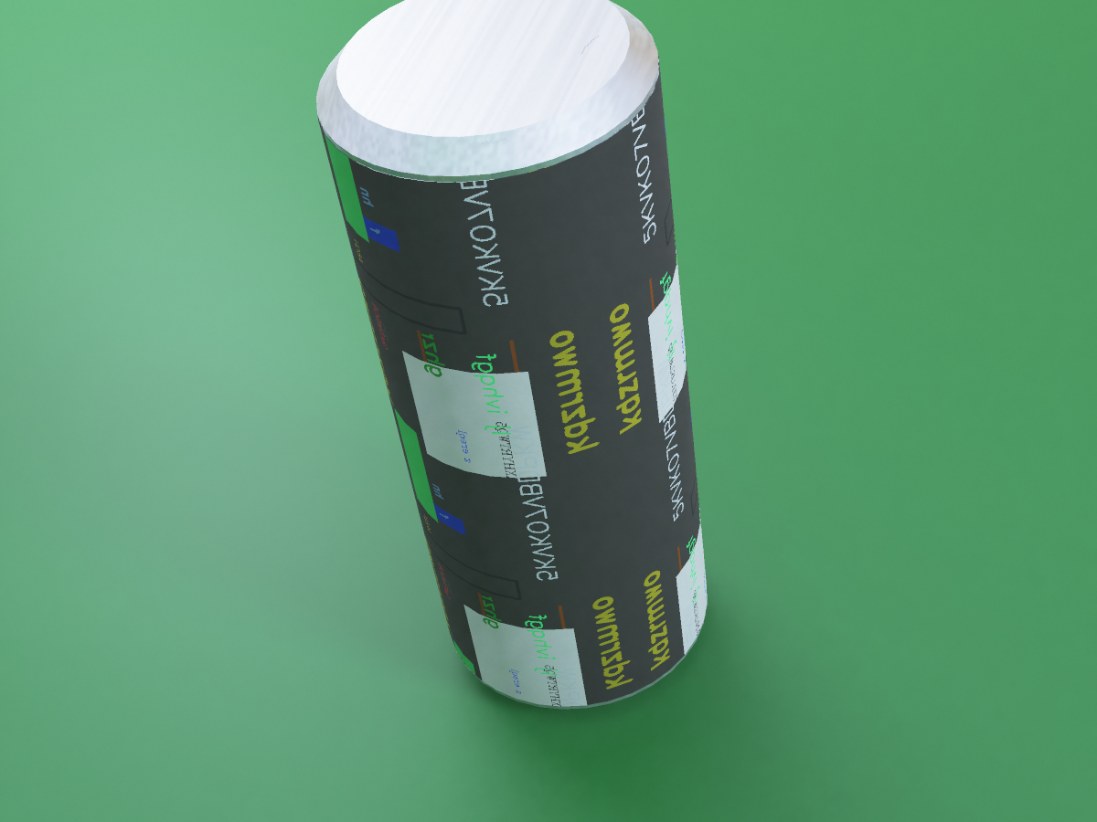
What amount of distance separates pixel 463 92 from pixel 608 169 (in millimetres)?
24

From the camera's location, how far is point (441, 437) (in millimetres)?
282

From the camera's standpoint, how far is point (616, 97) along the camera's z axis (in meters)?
0.246

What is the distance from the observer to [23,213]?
0.481 m

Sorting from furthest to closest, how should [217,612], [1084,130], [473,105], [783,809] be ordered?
[1084,130] → [217,612] → [783,809] → [473,105]

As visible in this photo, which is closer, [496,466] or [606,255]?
[606,255]

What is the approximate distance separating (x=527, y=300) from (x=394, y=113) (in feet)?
0.112

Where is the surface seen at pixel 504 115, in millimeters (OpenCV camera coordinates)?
(-6, -43, 243)

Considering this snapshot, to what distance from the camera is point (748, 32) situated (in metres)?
0.503

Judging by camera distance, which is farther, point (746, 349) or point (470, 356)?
point (746, 349)

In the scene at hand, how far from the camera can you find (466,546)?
0.301 metres

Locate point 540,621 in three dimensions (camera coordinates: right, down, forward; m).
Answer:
(-0.001, 0.038, 0.308)

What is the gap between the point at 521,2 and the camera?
26.6 centimetres

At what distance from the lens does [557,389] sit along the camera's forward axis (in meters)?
0.269

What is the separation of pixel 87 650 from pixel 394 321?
132 mm

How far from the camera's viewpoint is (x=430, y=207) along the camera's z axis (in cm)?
24.6
